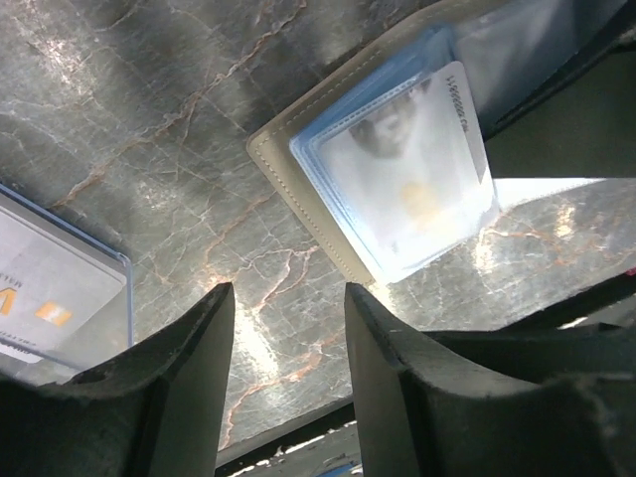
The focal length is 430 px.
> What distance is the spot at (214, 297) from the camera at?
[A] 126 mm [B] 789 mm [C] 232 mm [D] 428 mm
A
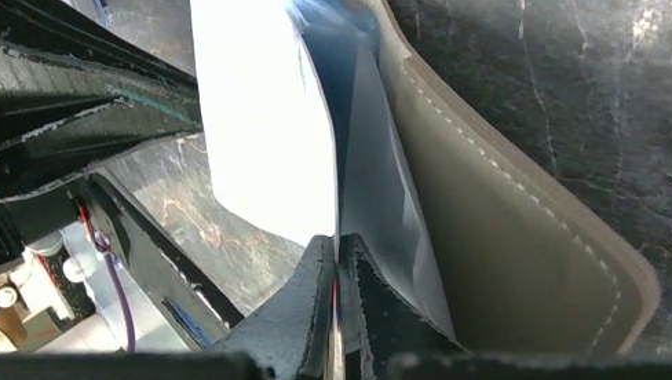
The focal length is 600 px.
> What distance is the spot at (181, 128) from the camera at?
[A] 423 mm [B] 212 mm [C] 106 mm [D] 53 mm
B
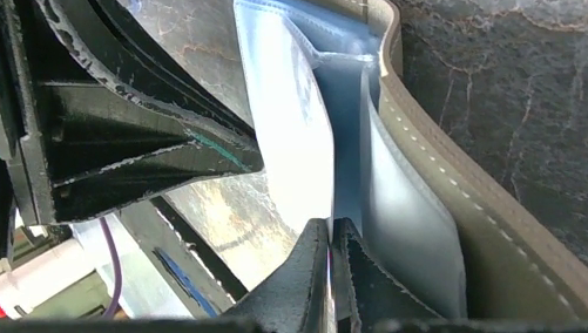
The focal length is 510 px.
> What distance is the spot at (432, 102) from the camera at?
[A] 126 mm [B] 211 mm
A
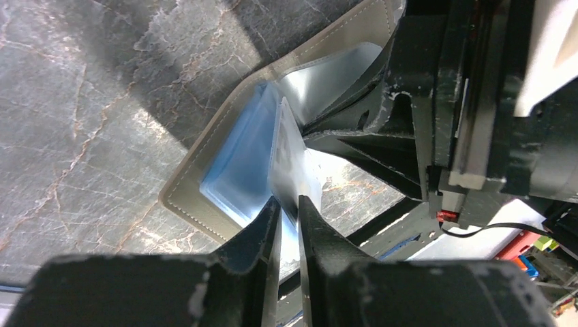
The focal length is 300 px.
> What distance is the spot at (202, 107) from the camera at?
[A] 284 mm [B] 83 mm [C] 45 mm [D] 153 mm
D
